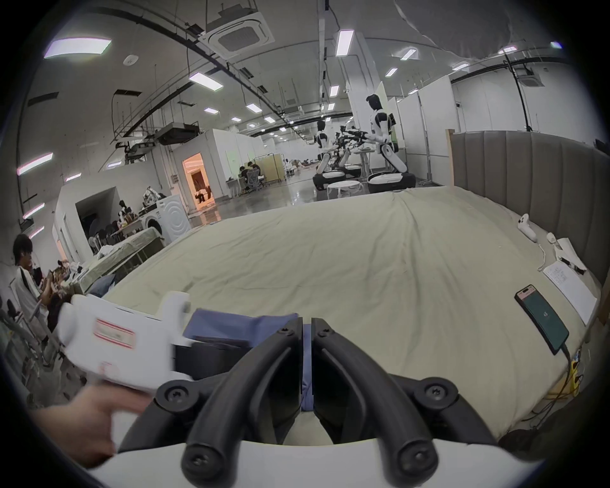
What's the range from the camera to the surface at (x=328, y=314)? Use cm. 30 cm
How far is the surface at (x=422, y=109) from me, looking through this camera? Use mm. 2146 mm
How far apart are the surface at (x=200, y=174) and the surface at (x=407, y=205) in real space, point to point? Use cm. 834 cm
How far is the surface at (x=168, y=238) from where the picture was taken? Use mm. 2216 mm
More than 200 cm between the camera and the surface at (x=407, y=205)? No
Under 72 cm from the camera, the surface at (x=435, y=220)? Yes
